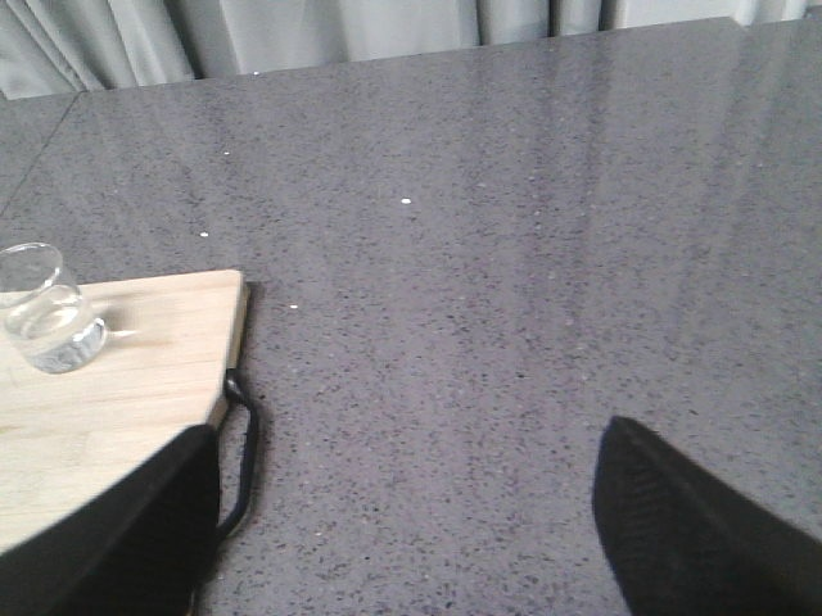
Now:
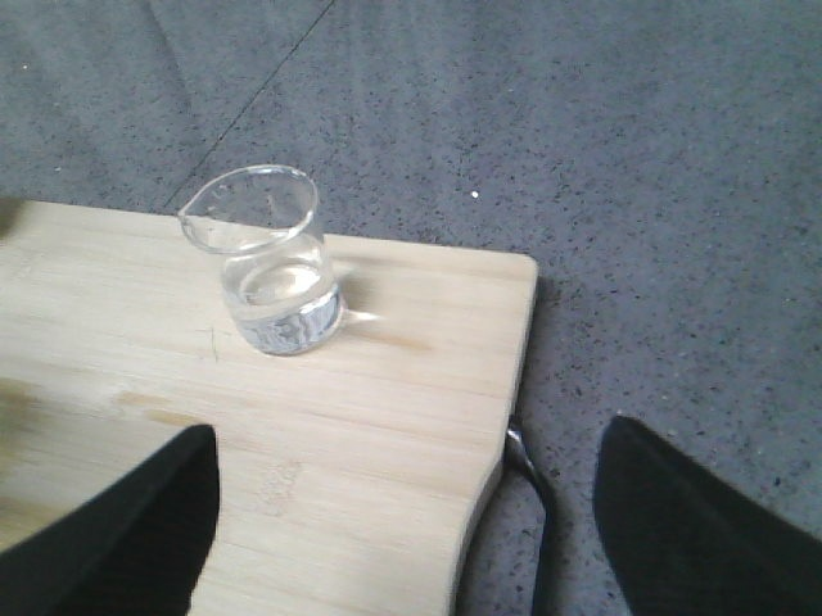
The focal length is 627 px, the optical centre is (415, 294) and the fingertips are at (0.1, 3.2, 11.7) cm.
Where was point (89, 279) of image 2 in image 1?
out of view
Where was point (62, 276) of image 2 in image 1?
out of view
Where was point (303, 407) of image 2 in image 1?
[86, 400]
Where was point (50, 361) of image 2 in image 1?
out of view
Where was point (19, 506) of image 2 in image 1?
out of view
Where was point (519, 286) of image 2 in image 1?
[229, 290]
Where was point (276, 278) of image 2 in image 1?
[48, 321]
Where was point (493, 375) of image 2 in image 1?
[214, 348]
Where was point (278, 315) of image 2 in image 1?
[56, 346]
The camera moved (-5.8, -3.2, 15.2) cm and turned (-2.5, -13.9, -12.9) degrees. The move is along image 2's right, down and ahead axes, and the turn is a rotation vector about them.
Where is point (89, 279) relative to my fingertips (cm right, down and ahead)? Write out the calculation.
Match in image 1: out of view, so can't triangulate
Estimated depth ≈ 30.1 cm
Right of the camera ≈ -15.5 cm
Down from the camera ≈ -0.7 cm
Offset = (right, down, depth) - fingertips = (-15.5, -0.7, 30.1) - (0.1, 3.2, 11.7) = (-15.6, -3.9, 18.4) cm
Between the fingers? no
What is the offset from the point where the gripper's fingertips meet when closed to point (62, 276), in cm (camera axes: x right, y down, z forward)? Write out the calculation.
Match in image 1: out of view, so can't triangulate
Estimated depth ≈ 30.4 cm
Right of the camera ≈ -16.9 cm
Down from the camera ≈ -0.9 cm
Offset = (right, down, depth) - fingertips = (-16.9, -0.9, 30.4) - (0.1, 3.2, 11.7) = (-17.0, -4.1, 18.7) cm
Between the fingers? no
